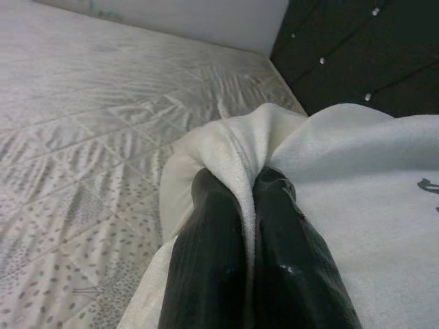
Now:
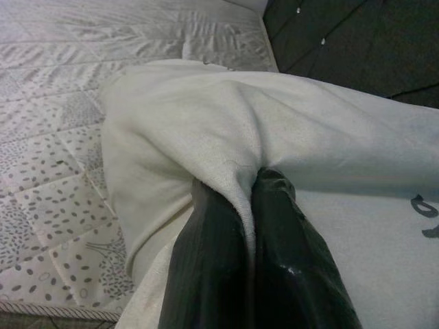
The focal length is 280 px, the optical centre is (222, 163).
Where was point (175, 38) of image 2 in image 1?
[209, 100]
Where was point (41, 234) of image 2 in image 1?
out of view
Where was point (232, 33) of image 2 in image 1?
[254, 84]
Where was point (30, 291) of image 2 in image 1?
out of view
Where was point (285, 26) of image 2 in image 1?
[307, 74]
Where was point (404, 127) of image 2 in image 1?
out of view
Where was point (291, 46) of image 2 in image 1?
[323, 96]
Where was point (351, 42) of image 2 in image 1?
[411, 105]
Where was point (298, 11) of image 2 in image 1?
[322, 62]
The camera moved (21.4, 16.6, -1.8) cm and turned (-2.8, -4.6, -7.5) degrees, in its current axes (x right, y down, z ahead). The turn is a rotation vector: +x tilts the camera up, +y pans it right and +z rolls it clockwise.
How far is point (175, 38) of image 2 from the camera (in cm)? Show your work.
In image 1: (209, 100)
Lens distortion: small
Without the rotation = (209, 100) rotated by (2.8, 4.6, 7.5) degrees = (241, 86)
Disparity in x = 241 - 175 = 66 px
Pixels from centre = 241 - 222 = 19 px
Depth = (focal length * move right - pixels from centre * move ahead) / disparity = (280 * 21.4 - 19 * (-1.8)) / 66 = (5992 - (-34.2)) / 66 = 6026.2 / 66 = 91.3 cm
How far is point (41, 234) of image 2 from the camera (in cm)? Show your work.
In image 1: out of view, so can't triangulate
Estimated depth ≈ 37.7 cm
